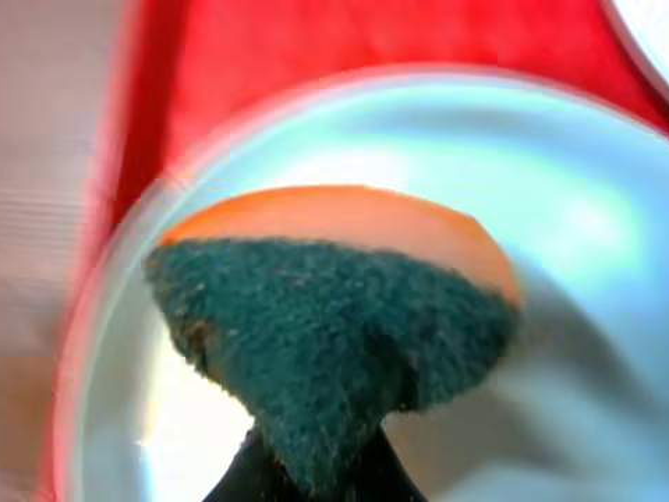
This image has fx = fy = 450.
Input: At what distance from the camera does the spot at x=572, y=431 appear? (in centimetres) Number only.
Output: 12.1
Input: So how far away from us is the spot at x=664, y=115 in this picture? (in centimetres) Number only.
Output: 12.9
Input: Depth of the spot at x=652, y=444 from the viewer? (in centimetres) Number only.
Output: 11.8
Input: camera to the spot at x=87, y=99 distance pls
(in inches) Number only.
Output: 6.7
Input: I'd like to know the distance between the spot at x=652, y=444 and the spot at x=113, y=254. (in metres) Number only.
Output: 0.169
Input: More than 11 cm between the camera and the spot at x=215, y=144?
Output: Yes.
